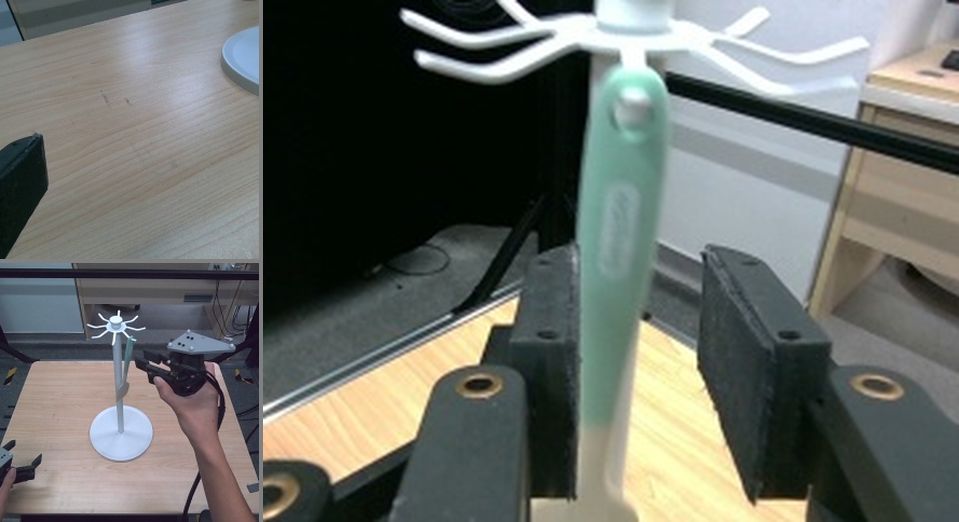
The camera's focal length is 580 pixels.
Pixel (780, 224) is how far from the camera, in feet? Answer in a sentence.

The depth is 5.2 feet.

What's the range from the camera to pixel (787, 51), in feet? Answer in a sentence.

That's 4.5 feet.

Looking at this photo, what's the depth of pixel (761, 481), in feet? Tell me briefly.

0.3 feet or so.

